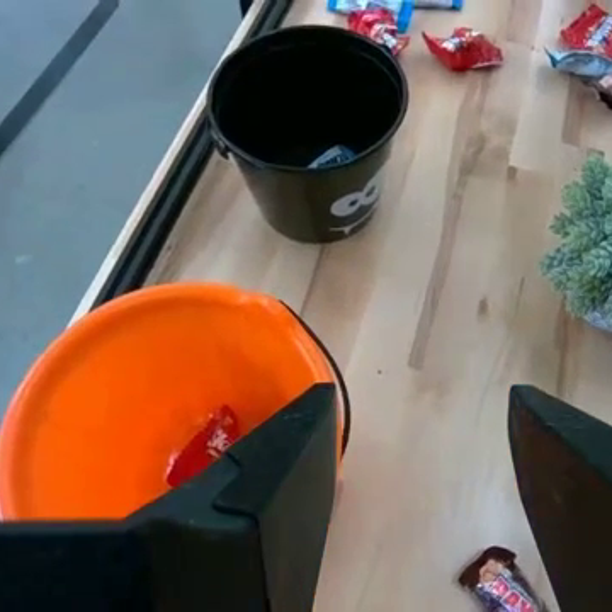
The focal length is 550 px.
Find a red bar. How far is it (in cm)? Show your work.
Location: (201, 446)
Opposite edges: (169, 486), (235, 413)
Size in the image = √((235 - 169)² + (486 - 413)²) = 98 px
Physical size ≈ 6.5 cm
Depth = focal length · physical size / size in the image = 550 · 6.5 / 98 = 36.5 cm
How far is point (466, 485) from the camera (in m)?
0.39
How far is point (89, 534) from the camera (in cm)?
3.5
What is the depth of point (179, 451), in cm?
37.7
